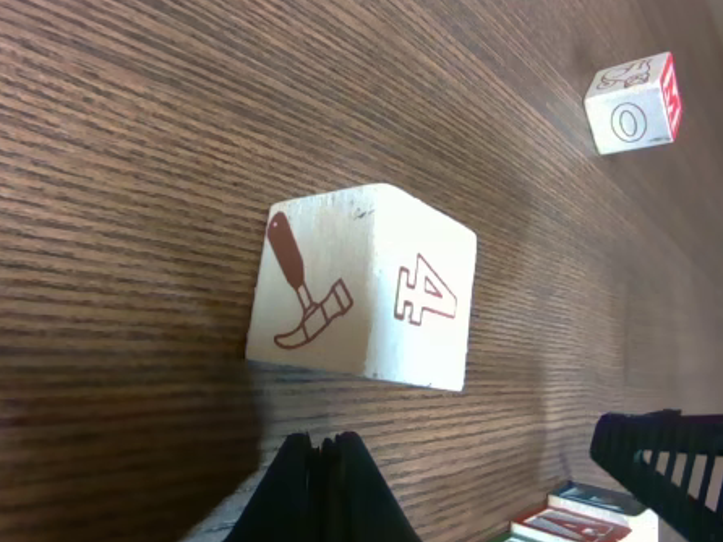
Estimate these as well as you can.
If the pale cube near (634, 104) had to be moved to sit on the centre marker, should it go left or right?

left

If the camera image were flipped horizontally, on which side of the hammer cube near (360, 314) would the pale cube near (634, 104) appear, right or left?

left

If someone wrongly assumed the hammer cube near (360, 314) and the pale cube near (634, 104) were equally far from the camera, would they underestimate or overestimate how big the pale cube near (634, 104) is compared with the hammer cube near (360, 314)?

underestimate

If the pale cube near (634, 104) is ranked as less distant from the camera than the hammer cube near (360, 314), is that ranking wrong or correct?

wrong

